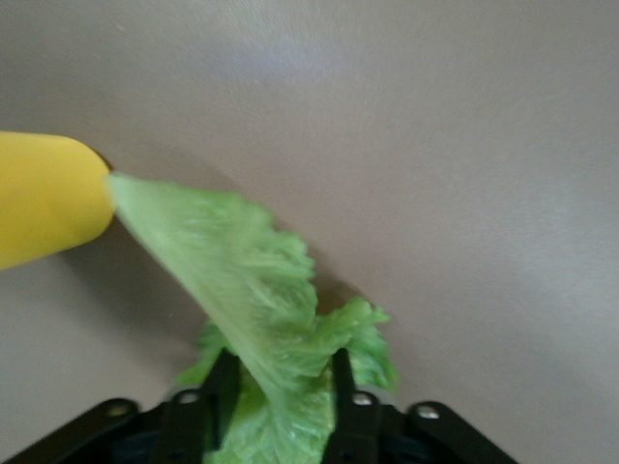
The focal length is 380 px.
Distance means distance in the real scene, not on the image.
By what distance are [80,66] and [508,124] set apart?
173mm

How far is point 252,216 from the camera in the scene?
0.466 feet

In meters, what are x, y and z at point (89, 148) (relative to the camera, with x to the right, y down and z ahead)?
(-0.095, -0.036, 0.158)

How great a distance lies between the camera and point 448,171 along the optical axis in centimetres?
14.8

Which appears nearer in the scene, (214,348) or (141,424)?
(141,424)

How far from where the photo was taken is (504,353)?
0.161m

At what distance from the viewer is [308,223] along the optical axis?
0.157 m

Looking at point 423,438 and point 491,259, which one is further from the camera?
point 491,259

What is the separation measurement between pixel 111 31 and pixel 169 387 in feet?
0.521

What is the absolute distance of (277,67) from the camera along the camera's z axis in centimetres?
14.6

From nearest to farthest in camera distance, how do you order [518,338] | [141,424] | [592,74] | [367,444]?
[367,444] → [141,424] → [592,74] → [518,338]

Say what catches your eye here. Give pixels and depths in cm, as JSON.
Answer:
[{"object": "lettuce leaf", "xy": [253, 290], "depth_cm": 13.6}]

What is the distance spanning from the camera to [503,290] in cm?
15.5

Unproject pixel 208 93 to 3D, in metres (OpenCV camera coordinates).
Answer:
(-0.042, -0.057, 0.150)

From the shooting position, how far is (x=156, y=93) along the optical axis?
5.98 inches

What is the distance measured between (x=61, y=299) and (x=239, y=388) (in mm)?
97

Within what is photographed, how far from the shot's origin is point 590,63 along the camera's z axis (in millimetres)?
135

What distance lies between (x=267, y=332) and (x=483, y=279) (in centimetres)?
9.1
